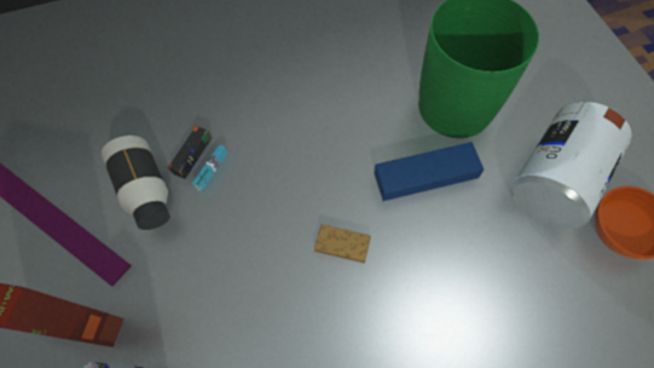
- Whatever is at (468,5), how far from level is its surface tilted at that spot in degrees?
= 90
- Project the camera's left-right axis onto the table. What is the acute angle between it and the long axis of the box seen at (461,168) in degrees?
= 13
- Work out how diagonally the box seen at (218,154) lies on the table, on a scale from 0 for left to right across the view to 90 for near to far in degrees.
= 63
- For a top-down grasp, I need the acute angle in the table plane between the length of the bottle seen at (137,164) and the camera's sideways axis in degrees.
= 62
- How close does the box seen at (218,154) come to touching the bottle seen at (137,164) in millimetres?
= 23
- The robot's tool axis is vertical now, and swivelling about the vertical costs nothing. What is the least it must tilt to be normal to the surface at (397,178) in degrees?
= 0
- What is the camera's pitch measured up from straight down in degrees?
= 26
